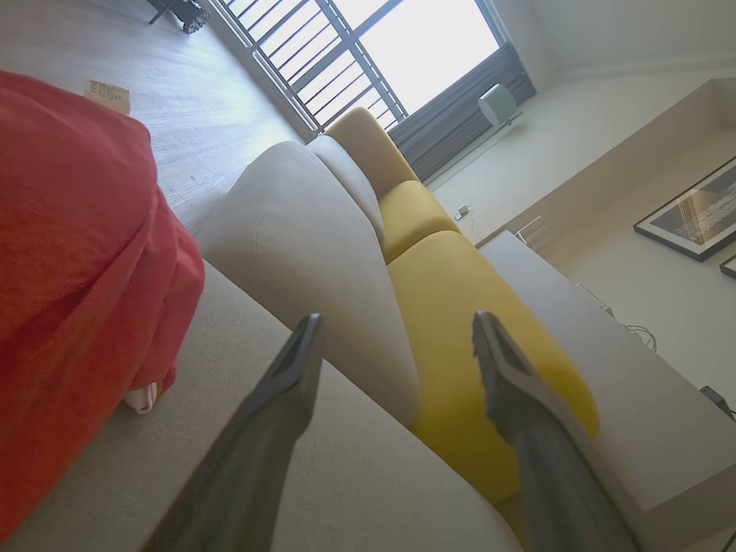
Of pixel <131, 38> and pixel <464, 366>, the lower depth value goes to pixel <464, 366>.
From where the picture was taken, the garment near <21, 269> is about 0.17 metres away.
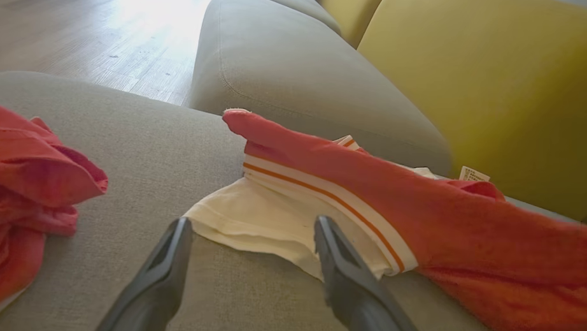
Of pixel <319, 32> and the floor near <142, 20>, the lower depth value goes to pixel <319, 32>.
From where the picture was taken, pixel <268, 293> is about 0.19 metres away.
